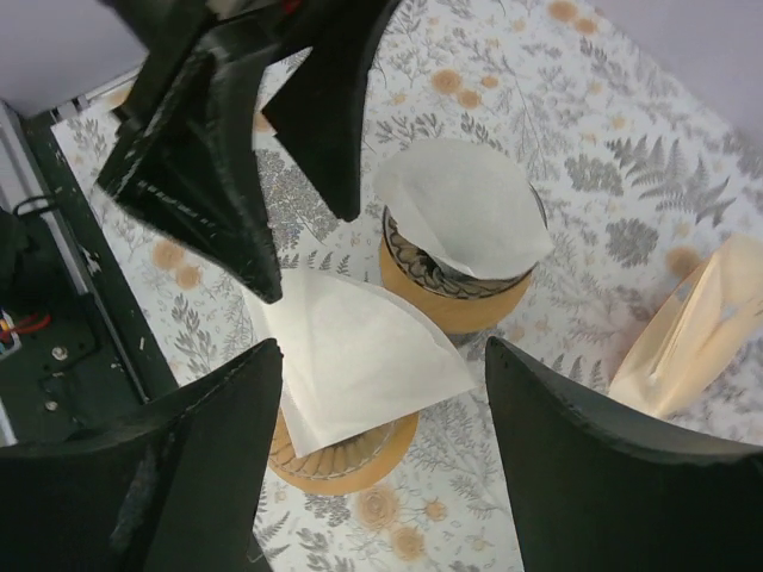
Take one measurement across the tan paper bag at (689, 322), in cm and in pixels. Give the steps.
Physical size ≈ 6.7 cm
Opposite edges: (666, 302), (731, 359)
Size in the image = √((731 - 666)² + (359 - 302)²) = 86 px
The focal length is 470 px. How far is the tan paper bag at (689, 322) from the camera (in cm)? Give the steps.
Depth = focal length × physical size / size in the image = 470 × 6.7 / 86 = 36.6 cm
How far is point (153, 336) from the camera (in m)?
0.505
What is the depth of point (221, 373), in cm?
11.3
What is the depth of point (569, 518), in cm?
8.2
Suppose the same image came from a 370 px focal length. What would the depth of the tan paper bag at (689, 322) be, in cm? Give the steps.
Depth = focal length × physical size / size in the image = 370 × 6.7 / 86 = 28.8 cm
